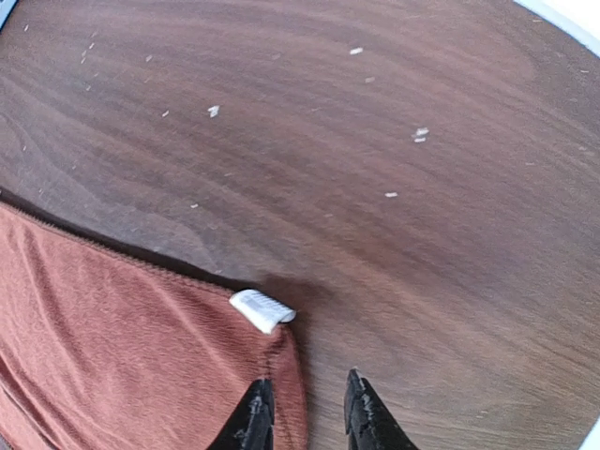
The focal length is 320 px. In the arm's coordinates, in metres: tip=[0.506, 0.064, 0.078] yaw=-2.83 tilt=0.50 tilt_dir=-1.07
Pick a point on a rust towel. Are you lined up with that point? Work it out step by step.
Rust towel: pixel (127, 353)
Going straight down, the gripper lands at: (322, 340)
Gap right in the picture ≈ -0.121 m
Gap up in the picture ≈ -0.020 m
Picture right, in the arm's axes = (cos(yaw), sin(yaw)) = (cos(-2.83), sin(-2.83)) = (-0.952, -0.307)
Picture up, in the arm's axes = (-sin(yaw), cos(yaw)) = (0.307, -0.952)
Move = gap right × picture right + gap up × picture up = -0.121 × (-0.952, -0.307) + (-0.020) × (0.307, -0.952) = (0.109, 0.056) m
Target = tip + move = (0.506, 0.064) + (0.109, 0.056) = (0.615, 0.120) m
Distance to move = √(0.109² + 0.056²) = 0.123 m
Lined up (within 0.02 m)? 0.123 ≥ 0.02, so no
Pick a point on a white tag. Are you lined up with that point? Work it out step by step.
White tag: pixel (261, 309)
Going straight down, the gripper lands at: (322, 340)
Gap right in the picture ≈ -0.029 m
Gap up in the picture ≈ 0.017 m
Picture right, in the arm's axes = (cos(yaw), sin(yaw)) = (cos(-2.83), sin(-2.83)) = (-0.952, -0.307)
Picture up, in the arm's axes = (-sin(yaw), cos(yaw)) = (0.307, -0.952)
Move = gap right × picture right + gap up × picture up = -0.029 × (-0.952, -0.307) + 0.017 × (0.307, -0.952) = (0.033, -0.007) m
Target = tip + move = (0.506, 0.064) + (0.033, -0.007) = (0.539, 0.057) m
Distance to move = √(0.033² + (-0.007)²) = 0.034 m
Lined up (within 0.02 m)? 0.034 ≥ 0.02, so no
